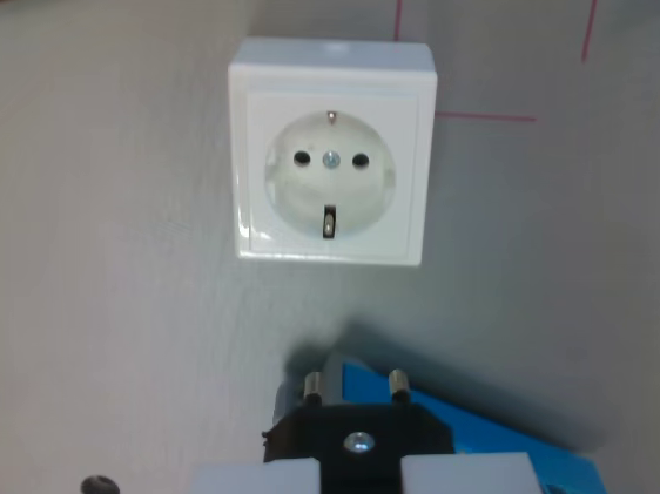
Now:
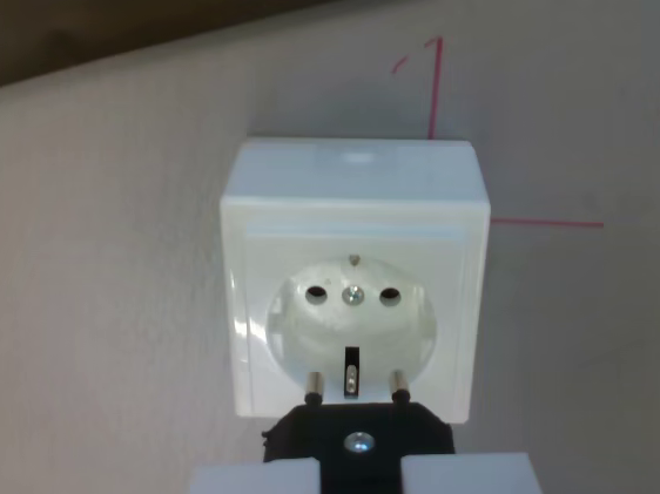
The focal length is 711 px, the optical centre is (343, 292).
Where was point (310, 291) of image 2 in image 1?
[297, 157]
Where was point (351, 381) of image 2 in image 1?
[328, 228]
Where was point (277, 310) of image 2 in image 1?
[272, 161]
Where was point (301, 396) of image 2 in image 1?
[289, 235]
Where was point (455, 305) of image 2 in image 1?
[410, 158]
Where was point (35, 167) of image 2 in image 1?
[72, 61]
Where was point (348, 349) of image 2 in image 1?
[327, 207]
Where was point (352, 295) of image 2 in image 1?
[331, 159]
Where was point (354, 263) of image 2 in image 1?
[331, 122]
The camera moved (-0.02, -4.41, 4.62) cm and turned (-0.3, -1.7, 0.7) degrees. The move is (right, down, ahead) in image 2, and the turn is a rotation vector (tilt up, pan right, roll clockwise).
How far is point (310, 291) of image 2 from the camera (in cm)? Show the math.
Match in image 1: (297, 157)
Lens distortion: small
Without the rotation = (297, 157) rotated by (0.3, 1.7, -0.7) degrees = (316, 154)
Parallax in y = 154 - 291 = -137 px
Pixels from centre = 154 - 292 = -138 px
Depth = (focal length * move down - pixels from centre * move ahead) / parallax = (711 * (-4.41) - (-138) * 4.62) / (-137) = (-3135.51 - (-637.56)) / (-137) = -2497.95 / (-137) = 18.2 cm
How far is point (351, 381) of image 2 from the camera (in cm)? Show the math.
Match in image 1: (328, 228)
Lens distortion: small
Without the rotation = (328, 228) rotated by (0.3, 1.7, -0.7) degrees = (348, 224)
Parallax in y = 224 - 381 = -157 px
Pixels from centre = 224 - 292 = -68 px
Depth = (focal length * move down - pixels from centre * move ahead) / parallax = (711 * (-4.41) - (-68) * 4.62) / (-157) = (-3135.51 - (-314.16)) / (-157) = -2821.35 / (-157) = 18.0 cm
